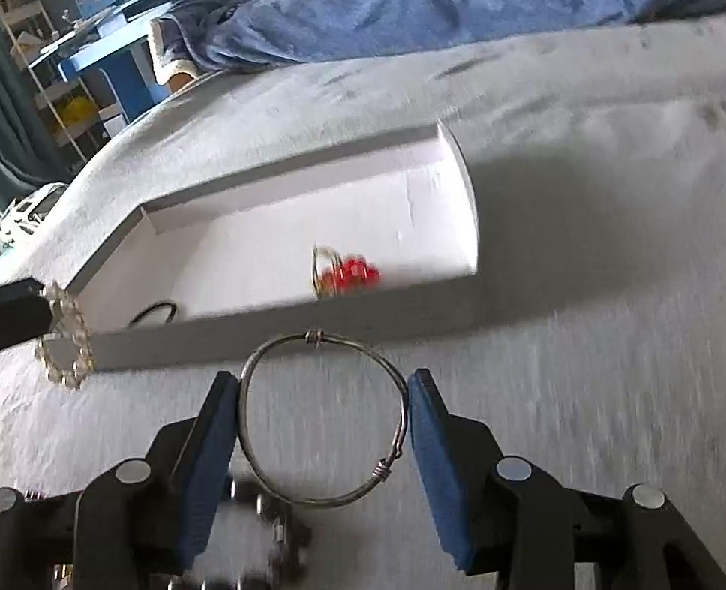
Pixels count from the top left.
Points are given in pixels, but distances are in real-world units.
Q: Measure the spot at pixel (40, 528) to the spot at pixel (228, 303), straight line. Reply in plain English.
A: roughly 23.8 cm
Q: What's the range from the camera to the spot at pixel (410, 523)? Reply in plain English.
A: 15.5 cm.
Q: The spot at pixel (175, 278) or the spot at pixel (377, 0): which one is nearer the camera? Reply in plain English.
A: The spot at pixel (175, 278), it seems.
Q: Who's farther from the camera here, the spot at pixel (326, 359) or the spot at pixel (228, 303)? Reply in plain English.
A: The spot at pixel (228, 303) is further away.
